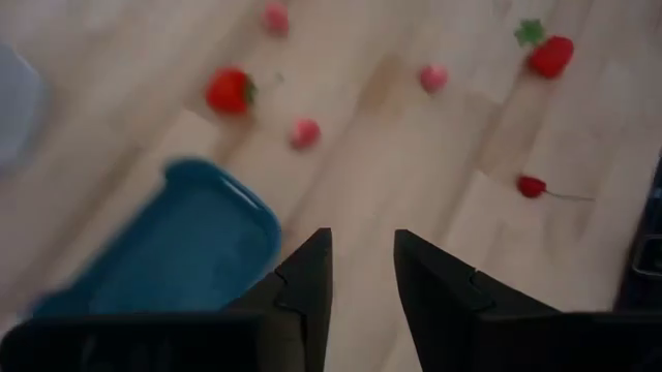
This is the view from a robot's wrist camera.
Sweeping the red cherry at <532, 186> away from the red fruit at <231, 89> means moving it which way in the image, right or left? Answer: Right.
If this photo were rotated a quarter turn clockwise, which part would the red fruit at <231, 89> end up in, top or bottom? Answer: Top.
Would a line sliding down from the top of the photo reach the red fruit at <231, 89> before the red cherry at <532, 186>? Answer: Yes.
